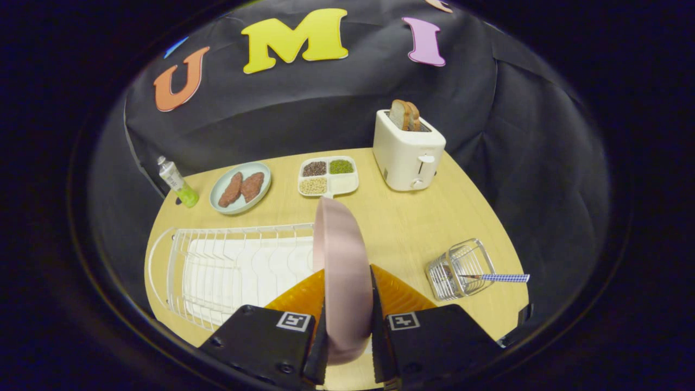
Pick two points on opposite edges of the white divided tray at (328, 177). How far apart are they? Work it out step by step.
Actual size ≈ 17.0 cm
Opposite edges: (298, 176), (358, 176)
Size in the image = 358 − 298 = 60 px
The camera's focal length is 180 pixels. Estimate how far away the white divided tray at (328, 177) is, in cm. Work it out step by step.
Depth = focal length × actual size / size in the image = 180 × 17.0 / 60 = 51.0 cm
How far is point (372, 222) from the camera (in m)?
0.378
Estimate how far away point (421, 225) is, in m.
0.360
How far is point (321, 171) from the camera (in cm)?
49.5
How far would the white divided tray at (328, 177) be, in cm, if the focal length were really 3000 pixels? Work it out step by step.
Depth = focal length × actual size / size in the image = 3000 × 17.0 / 60 = 850.0 cm
